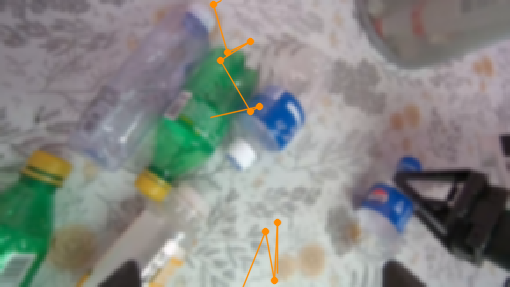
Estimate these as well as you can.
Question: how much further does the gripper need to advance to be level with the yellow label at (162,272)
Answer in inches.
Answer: 3.1

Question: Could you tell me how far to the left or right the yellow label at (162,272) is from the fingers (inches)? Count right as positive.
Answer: -3.3

